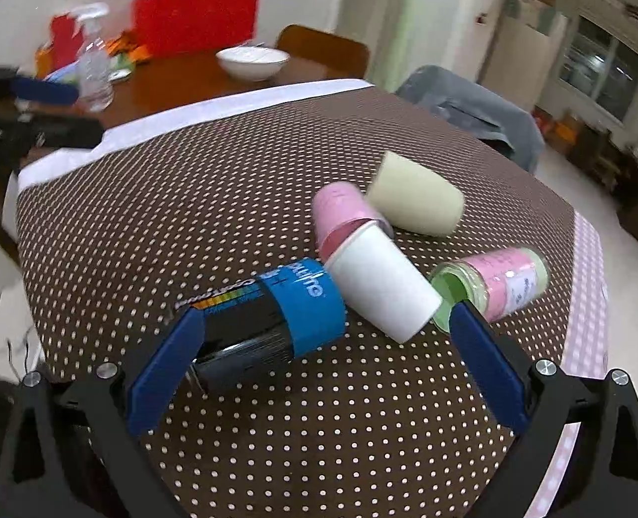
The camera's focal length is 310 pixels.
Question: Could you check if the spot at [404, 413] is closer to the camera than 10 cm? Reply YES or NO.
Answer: NO

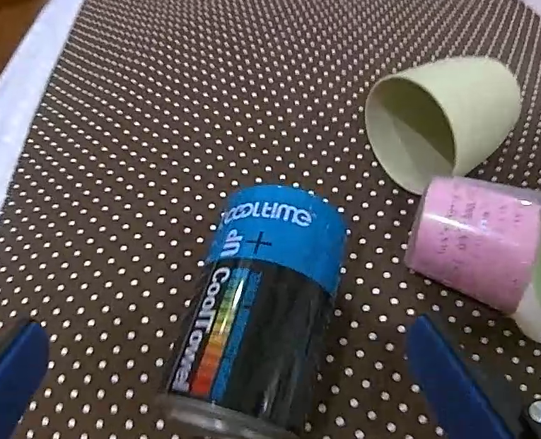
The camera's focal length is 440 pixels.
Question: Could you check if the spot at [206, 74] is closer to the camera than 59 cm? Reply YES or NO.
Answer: YES

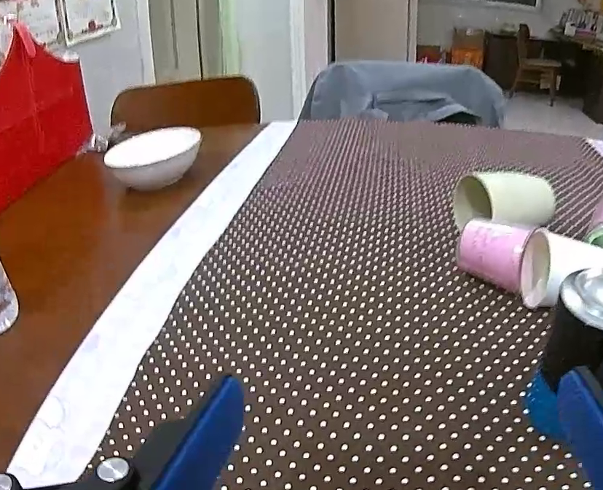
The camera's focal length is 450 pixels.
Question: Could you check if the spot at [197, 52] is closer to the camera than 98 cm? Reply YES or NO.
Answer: NO

